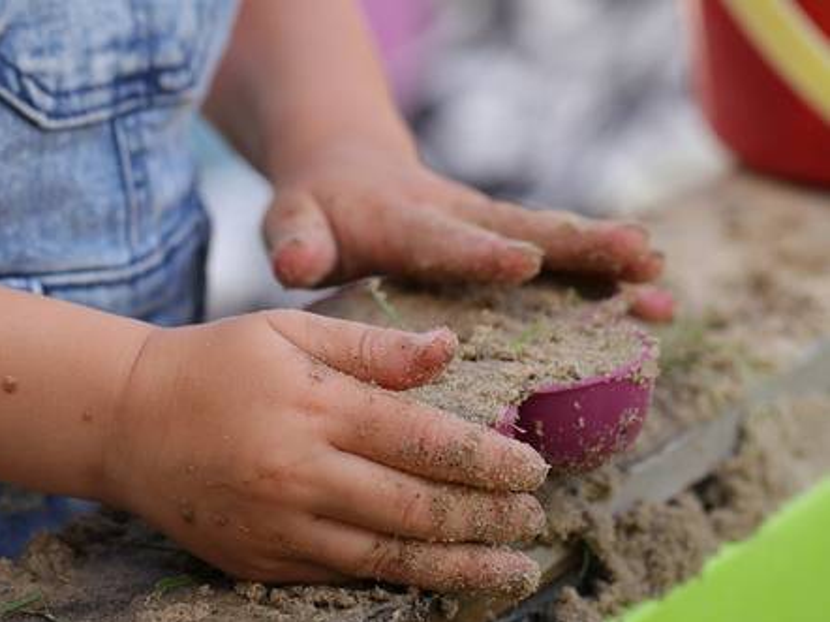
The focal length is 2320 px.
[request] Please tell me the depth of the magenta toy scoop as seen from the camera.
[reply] Roughly 22.9 inches
